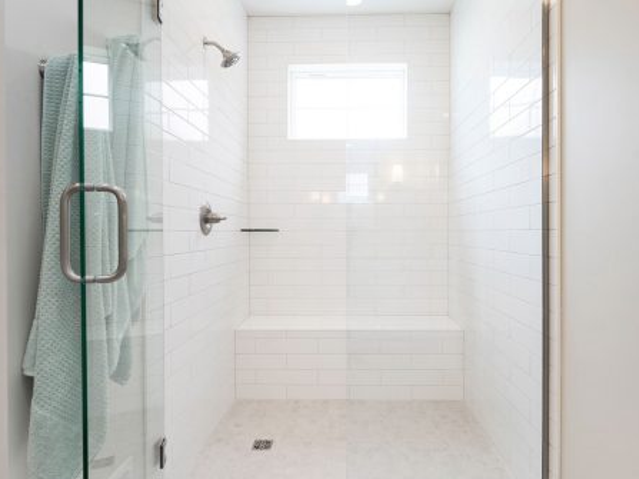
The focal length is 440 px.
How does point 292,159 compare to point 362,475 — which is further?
point 292,159

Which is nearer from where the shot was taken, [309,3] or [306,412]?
[306,412]

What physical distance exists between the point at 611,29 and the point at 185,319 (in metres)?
1.75

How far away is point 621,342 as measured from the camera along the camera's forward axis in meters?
1.08

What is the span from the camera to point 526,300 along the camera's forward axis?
1555mm

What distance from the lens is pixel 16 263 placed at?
1081mm

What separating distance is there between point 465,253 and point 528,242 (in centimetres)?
26

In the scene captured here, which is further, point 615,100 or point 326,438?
point 326,438

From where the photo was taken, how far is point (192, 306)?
1951mm

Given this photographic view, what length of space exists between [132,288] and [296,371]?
1.47 metres

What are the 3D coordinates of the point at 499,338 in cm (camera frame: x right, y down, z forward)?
(71, 39, 172)

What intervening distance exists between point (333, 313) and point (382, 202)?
4.17ft

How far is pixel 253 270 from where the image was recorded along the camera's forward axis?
2.99 meters

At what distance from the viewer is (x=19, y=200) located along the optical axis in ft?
3.58

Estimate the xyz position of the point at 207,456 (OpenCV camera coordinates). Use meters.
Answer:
(-0.47, 0.92, 1.89)

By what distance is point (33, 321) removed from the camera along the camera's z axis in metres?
1.13

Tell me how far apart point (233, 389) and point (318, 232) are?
111 cm

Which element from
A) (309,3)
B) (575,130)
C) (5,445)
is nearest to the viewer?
(5,445)

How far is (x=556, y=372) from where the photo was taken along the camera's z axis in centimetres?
140

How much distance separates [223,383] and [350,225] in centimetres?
118

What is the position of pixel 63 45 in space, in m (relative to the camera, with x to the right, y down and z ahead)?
(-0.69, -0.53, 1.23)

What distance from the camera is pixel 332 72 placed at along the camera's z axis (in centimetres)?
251

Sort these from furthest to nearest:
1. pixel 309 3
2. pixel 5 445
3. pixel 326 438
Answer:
pixel 309 3 > pixel 326 438 > pixel 5 445
